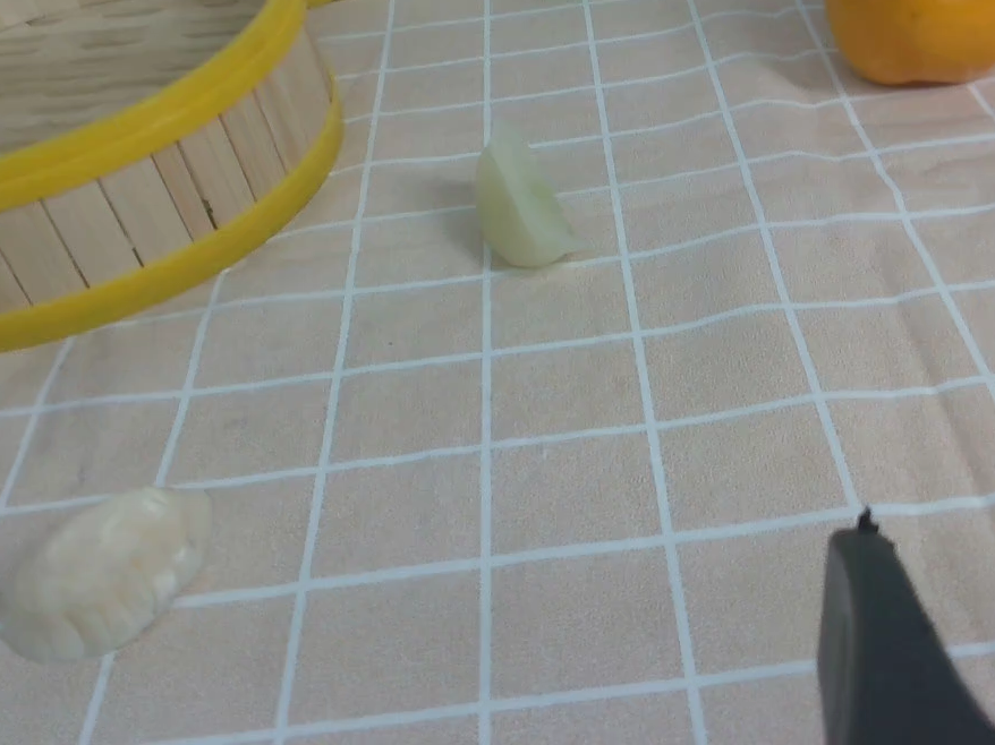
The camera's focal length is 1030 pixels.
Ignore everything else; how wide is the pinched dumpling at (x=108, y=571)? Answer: 3.3 centimeters
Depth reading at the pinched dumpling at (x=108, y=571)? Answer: 26.1 centimeters
